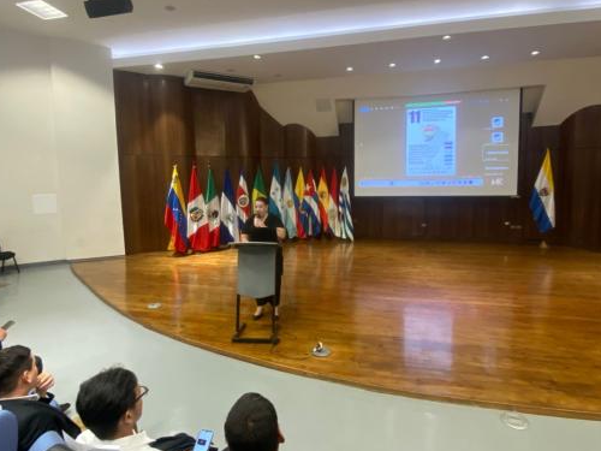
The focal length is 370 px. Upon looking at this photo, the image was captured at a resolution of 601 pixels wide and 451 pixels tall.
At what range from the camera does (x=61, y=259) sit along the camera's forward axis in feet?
22.4

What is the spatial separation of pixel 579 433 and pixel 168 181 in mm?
7408

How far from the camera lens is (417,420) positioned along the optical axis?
2.40 meters

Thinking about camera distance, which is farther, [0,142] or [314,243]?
[314,243]

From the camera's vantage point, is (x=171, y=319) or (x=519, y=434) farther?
(x=171, y=319)

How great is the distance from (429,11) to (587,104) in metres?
4.15

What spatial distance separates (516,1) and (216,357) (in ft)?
20.2

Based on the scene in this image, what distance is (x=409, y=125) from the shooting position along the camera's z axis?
7967 millimetres

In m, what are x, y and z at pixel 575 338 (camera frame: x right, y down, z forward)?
(2.54, 1.04, 3.39)

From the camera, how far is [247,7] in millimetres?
5285

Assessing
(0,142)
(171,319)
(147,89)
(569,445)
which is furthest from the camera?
(147,89)

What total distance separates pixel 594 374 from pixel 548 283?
2.65 m

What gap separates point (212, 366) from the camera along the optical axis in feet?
10.3

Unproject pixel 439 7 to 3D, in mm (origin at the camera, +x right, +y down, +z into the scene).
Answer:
(2098, -3292, 5340)

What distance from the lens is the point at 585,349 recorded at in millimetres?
3183

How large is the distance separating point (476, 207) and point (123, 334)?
749cm

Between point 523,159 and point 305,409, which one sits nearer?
point 305,409

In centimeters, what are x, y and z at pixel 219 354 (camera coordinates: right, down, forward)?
(-73, 115, 334)

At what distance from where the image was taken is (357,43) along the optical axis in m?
5.82

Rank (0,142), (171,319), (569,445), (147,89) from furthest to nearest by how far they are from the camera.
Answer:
(147,89)
(0,142)
(171,319)
(569,445)

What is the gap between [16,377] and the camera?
1622 mm

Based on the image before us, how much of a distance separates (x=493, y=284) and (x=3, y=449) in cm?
532

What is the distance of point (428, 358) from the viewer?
309 centimetres
